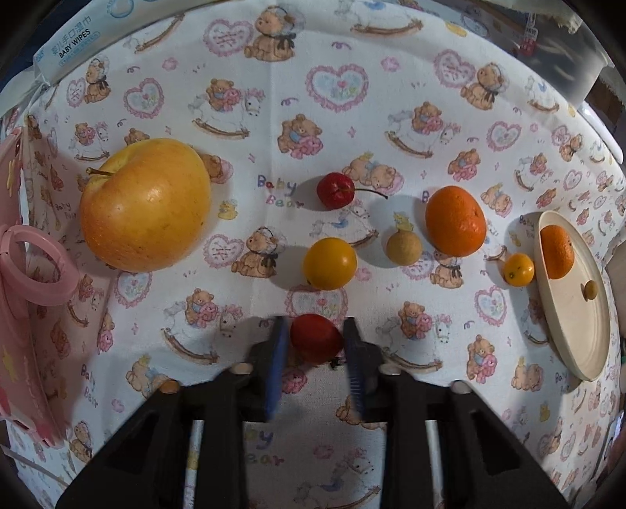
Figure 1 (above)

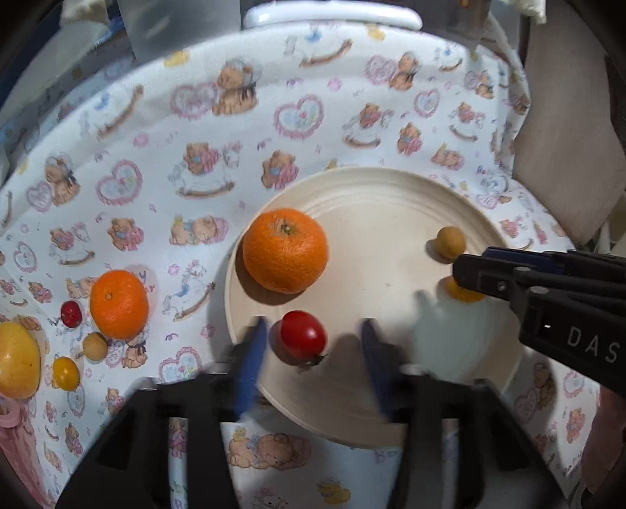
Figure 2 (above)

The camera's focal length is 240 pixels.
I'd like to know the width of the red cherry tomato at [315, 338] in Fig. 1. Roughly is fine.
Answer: about 2 cm
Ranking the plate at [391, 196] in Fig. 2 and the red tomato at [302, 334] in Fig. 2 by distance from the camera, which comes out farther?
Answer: the plate
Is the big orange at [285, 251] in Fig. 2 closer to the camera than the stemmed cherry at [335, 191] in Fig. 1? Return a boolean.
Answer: true
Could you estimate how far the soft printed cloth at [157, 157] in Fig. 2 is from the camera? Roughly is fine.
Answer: about 12 cm
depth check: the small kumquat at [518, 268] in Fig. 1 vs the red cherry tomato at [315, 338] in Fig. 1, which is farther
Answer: the small kumquat
